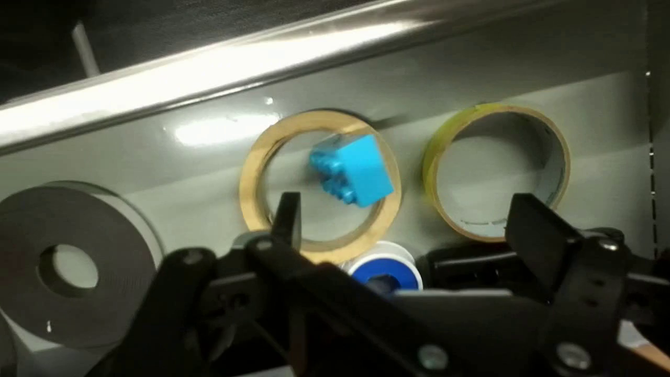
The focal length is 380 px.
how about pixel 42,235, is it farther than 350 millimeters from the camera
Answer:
No
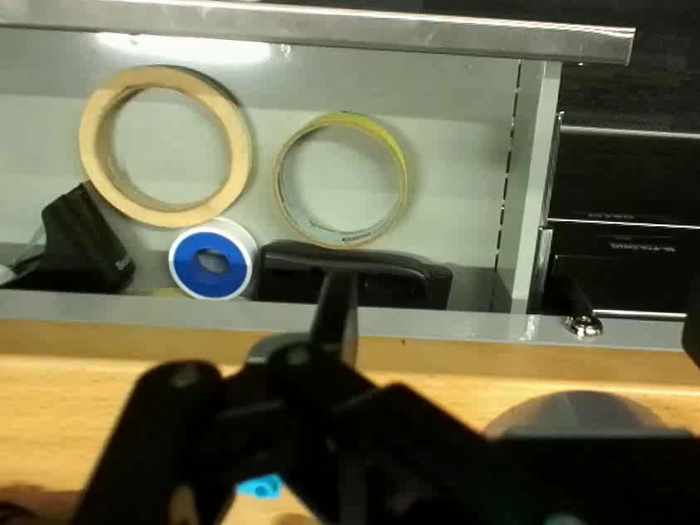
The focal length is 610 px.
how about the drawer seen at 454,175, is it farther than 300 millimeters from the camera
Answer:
Yes
